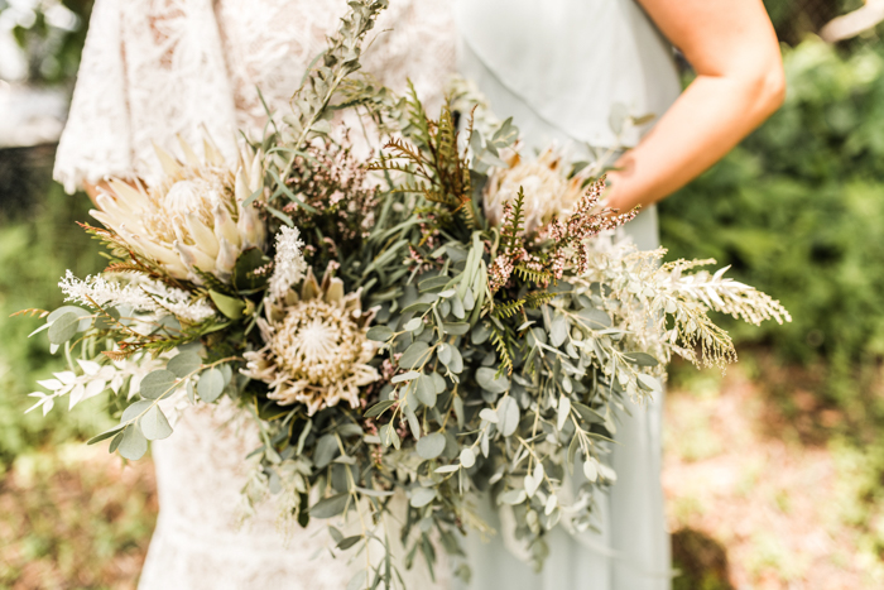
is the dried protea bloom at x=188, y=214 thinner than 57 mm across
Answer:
no
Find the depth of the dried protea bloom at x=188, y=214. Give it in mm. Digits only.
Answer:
562
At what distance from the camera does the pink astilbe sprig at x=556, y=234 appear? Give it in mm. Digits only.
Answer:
576
